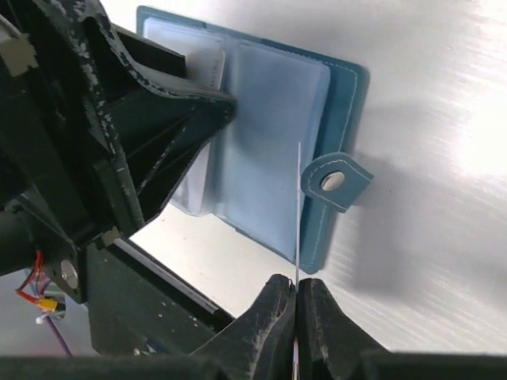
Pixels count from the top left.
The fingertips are 6.1 cm off the table.
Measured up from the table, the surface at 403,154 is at 0.0 cm.
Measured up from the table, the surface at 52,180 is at 11.0 cm.
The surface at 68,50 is 10.9 cm above the table.
